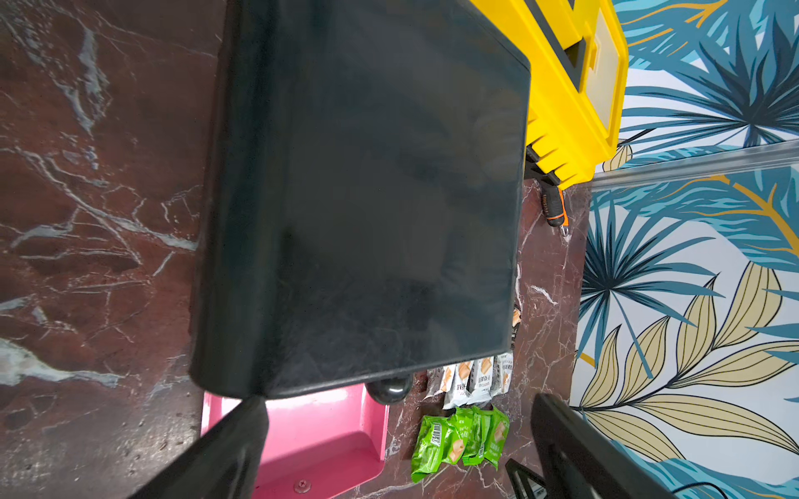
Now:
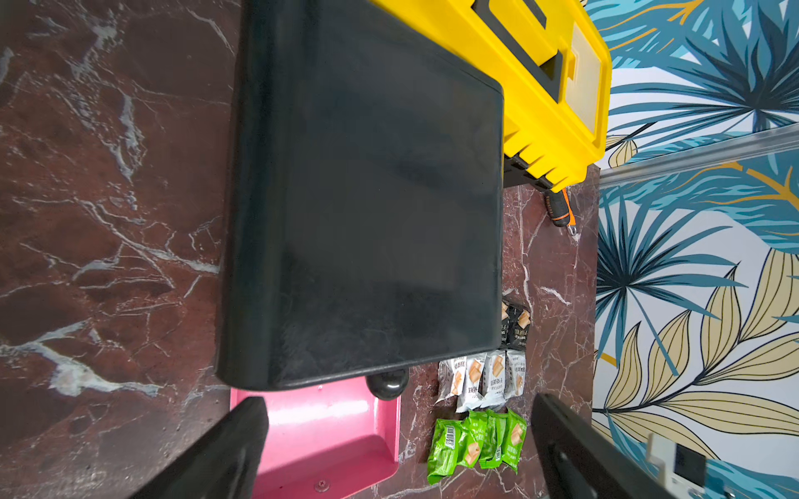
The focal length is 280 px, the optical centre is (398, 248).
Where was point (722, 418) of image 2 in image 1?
[691, 420]
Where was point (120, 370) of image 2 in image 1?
[71, 357]
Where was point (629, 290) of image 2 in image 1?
[612, 293]
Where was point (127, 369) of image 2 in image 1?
[79, 356]
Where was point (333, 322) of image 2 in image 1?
[339, 318]
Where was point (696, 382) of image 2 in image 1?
[668, 385]
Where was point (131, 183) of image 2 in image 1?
[91, 136]
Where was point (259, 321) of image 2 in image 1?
[248, 313]
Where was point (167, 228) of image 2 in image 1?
[135, 194]
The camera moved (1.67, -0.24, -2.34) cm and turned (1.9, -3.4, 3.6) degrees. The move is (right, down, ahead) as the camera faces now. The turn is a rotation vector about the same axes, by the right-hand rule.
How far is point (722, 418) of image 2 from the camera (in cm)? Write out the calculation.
Same point in image 1: (691, 420)
Lens distortion: small, but non-square pixels can throw off triangulation
Estimated depth ≈ 54.2 cm
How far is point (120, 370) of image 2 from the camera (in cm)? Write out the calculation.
Same point in image 1: (71, 357)
Lens distortion: small
Without the rotation = (71, 357) rotated by (-1.9, 3.4, -3.6) degrees = (111, 379)
Shift in x = 111 - 120 = -9 px, too small to triangulate
Estimated depth ≈ 22.9 cm
